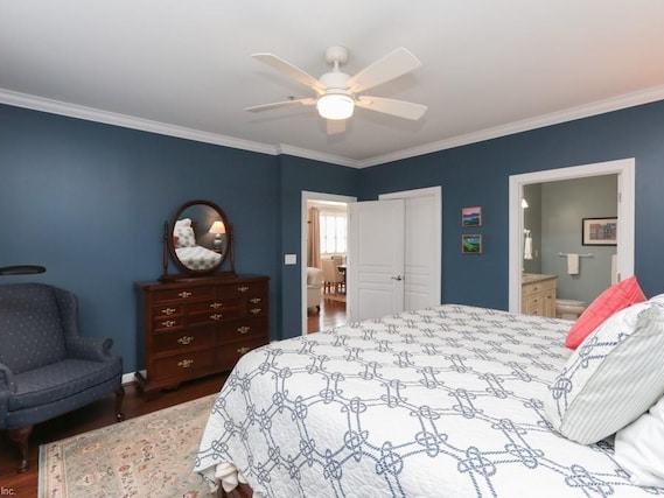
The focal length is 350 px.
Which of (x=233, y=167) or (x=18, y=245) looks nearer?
(x=18, y=245)

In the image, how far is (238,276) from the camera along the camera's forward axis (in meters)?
3.86

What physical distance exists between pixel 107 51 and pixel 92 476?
2569mm

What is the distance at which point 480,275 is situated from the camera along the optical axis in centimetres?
380

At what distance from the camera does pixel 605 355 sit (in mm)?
942

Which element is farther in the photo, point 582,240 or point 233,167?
point 582,240

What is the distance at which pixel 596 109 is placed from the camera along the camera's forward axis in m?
2.95

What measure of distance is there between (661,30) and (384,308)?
363cm

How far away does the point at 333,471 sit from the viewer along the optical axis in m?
1.14

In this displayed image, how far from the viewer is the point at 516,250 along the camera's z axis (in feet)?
11.5

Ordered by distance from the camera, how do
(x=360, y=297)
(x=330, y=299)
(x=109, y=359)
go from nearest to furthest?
(x=109, y=359)
(x=360, y=297)
(x=330, y=299)

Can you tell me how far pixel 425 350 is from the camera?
5.96ft

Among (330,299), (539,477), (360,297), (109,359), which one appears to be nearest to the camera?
(539,477)

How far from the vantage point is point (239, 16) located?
1894mm

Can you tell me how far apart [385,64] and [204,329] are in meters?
2.84

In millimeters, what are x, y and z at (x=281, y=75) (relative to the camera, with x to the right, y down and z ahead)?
(-351, -1231, 2485)

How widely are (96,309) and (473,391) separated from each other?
3379 millimetres

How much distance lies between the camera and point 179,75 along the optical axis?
2.55 meters

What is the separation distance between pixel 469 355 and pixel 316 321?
14.9 feet

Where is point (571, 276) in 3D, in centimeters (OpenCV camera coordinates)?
(360, 42, 510)

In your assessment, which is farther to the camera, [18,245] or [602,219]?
[602,219]

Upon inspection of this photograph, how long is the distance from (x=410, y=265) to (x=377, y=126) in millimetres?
1923

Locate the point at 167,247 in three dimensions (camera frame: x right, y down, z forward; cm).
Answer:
(-169, -1, 367)
